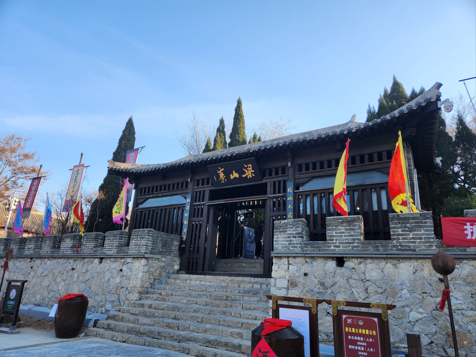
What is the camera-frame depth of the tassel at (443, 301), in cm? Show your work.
Edge pixels: (448, 289), (440, 311)
Real span across the line of sight ≈ 40.1 cm
Span in the image = √((448 − 440)² + (311 − 289)²) = 23 px
Focal length ≈ 320 px
Distance = focal length × real span ÷ span in the image = 320 × 40.1 ÷ 23 = 557.9 cm
